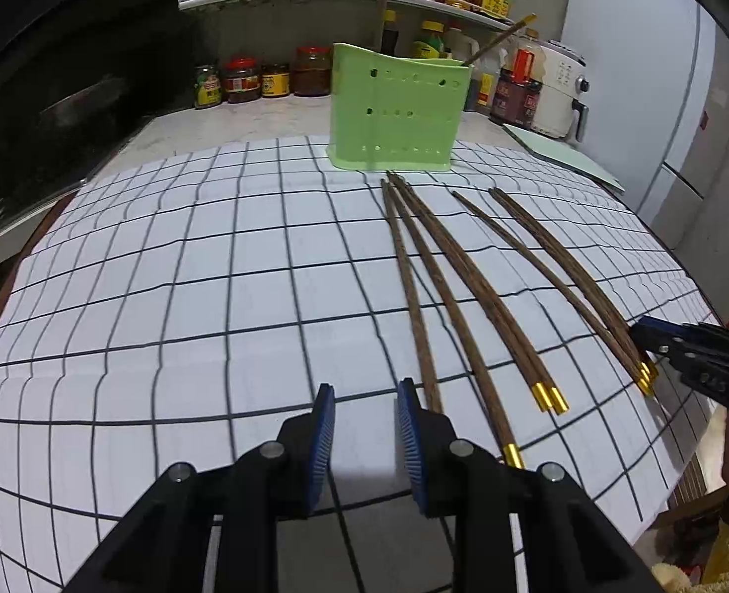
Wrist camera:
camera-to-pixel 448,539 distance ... 0.091 m
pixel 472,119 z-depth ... 0.613 m
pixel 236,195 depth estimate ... 0.244 m
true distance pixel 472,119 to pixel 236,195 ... 0.622 m
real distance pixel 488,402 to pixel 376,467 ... 0.064 m
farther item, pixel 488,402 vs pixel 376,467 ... pixel 488,402
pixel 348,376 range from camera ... 0.140 m
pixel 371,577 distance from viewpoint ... 0.079 m
